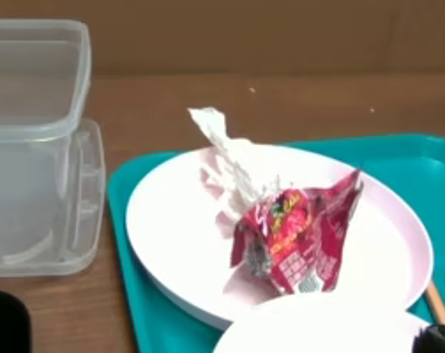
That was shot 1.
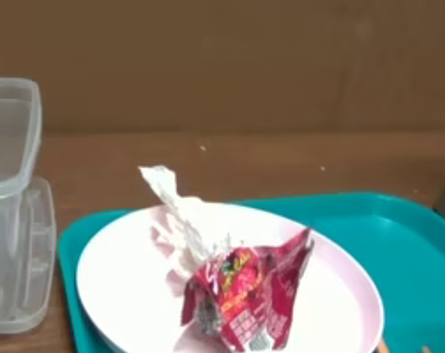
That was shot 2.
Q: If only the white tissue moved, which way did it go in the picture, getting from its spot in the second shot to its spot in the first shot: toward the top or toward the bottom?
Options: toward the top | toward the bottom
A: toward the top
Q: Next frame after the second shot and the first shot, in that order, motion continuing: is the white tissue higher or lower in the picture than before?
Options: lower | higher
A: higher
